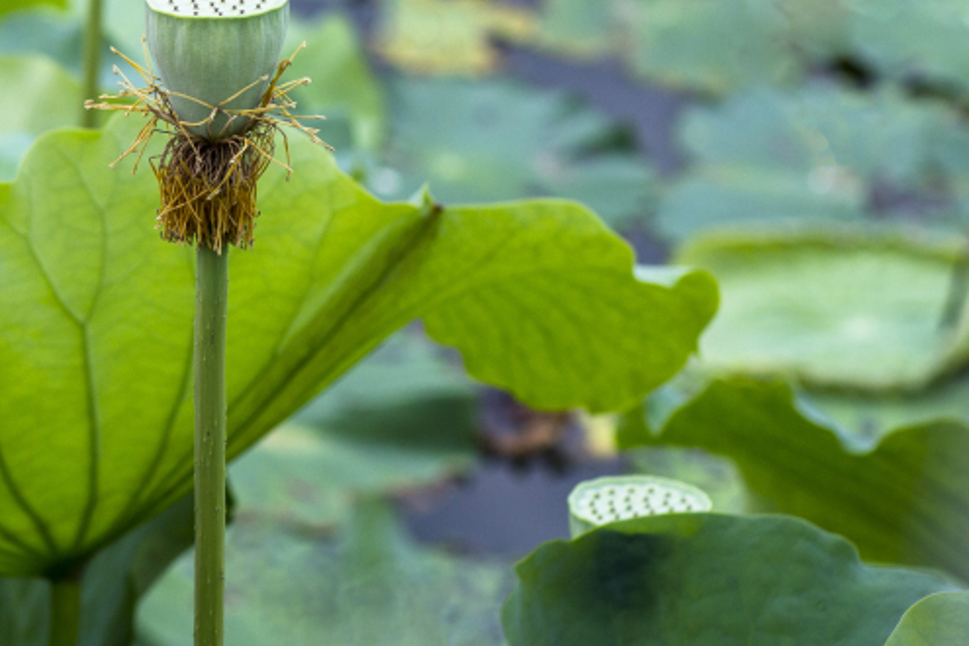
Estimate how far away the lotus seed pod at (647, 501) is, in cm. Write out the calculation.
Endpoints: (570, 520), (705, 493)
Physical size ~ 4.6 cm
Apparent size = sqrt((705 - 570)**2 + (520 - 493)**2) = 138 px
Focal length ~ 10870 px
Depth = focal length * physical size / apparent size = 10870 * 4.6 / 138 = 362.3 cm
